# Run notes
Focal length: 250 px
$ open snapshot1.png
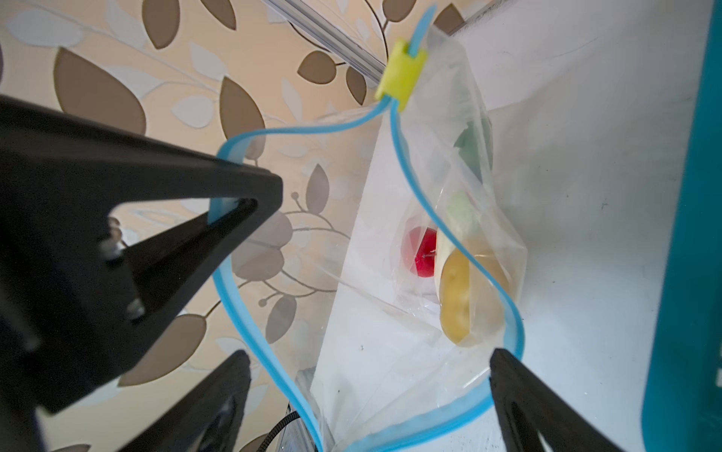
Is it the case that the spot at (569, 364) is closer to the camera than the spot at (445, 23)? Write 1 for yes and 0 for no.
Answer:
1
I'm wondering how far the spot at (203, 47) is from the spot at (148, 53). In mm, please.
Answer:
~89mm
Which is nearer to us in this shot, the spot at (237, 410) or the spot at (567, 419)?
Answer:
the spot at (567, 419)
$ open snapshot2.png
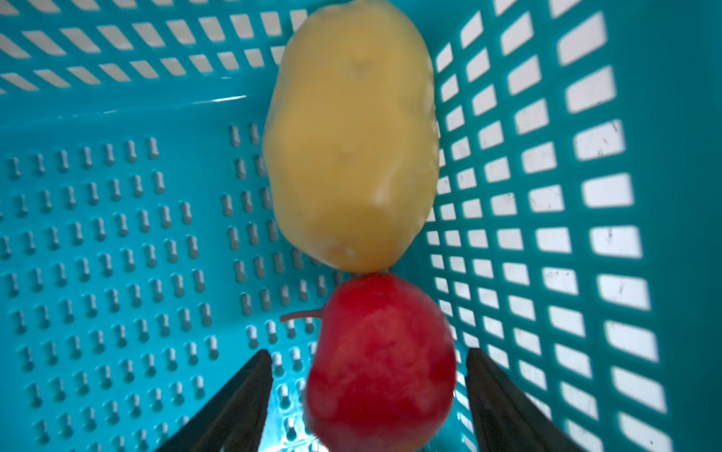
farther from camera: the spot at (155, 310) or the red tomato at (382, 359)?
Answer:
the spot at (155, 310)
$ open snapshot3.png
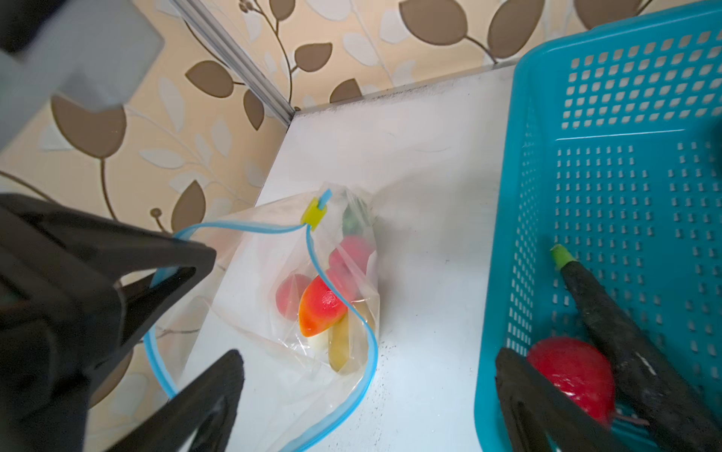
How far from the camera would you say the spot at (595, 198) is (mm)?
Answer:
~273mm
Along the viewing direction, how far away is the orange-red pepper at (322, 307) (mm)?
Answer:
~274mm
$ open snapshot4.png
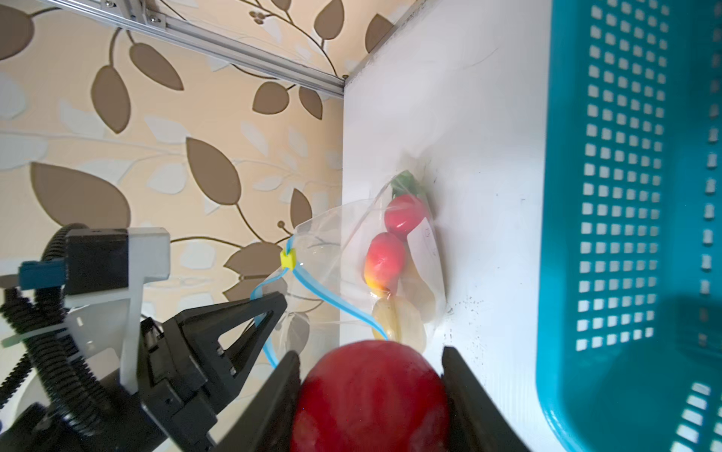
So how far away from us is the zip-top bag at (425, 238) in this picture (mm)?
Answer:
~318mm
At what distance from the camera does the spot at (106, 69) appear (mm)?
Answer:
~469mm
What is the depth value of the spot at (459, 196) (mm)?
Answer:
~331mm
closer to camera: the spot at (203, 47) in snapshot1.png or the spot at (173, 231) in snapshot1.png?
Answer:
the spot at (173, 231) in snapshot1.png
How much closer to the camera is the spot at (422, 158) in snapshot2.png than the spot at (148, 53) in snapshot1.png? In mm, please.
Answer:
355mm
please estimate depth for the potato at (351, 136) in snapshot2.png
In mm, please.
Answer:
~79mm
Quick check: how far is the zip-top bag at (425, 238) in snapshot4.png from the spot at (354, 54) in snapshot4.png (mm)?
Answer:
~481mm
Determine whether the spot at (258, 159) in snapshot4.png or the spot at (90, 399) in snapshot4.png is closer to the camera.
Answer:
the spot at (90, 399) in snapshot4.png
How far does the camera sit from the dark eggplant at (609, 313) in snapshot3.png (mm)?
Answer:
~212mm
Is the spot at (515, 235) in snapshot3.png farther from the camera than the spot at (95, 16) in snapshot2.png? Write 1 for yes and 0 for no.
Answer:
1
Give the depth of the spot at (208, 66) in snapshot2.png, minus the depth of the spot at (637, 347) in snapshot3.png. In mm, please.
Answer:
-89mm
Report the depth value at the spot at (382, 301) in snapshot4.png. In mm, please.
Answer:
~288mm
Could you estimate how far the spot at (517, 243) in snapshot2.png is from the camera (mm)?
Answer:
~80mm
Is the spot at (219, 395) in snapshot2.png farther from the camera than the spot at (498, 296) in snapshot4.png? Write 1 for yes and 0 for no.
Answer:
0
